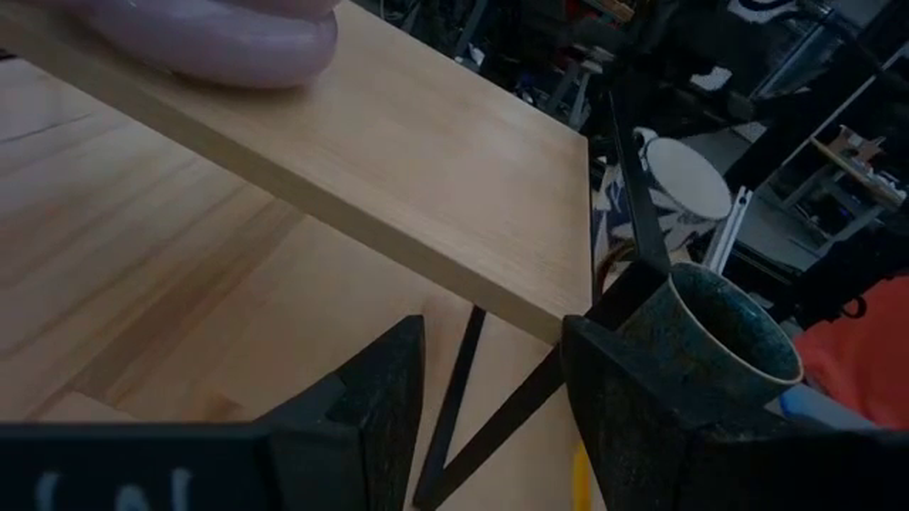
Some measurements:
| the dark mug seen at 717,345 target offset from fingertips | 13.7 cm to the right, 7.9 cm down, 13.1 cm forward |
